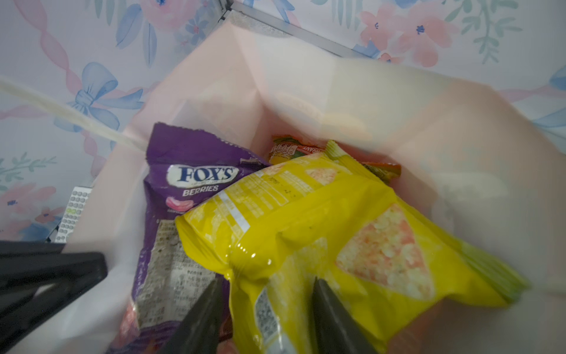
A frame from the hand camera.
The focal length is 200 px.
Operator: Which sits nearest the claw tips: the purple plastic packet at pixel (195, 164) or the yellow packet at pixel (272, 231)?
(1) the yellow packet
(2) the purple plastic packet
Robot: 1
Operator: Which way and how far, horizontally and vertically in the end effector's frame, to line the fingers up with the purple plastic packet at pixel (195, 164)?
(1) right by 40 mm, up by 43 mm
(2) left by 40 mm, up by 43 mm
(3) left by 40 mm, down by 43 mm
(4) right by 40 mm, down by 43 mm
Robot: 2
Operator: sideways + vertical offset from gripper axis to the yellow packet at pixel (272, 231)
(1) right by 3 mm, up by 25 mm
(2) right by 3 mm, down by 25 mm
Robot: 1
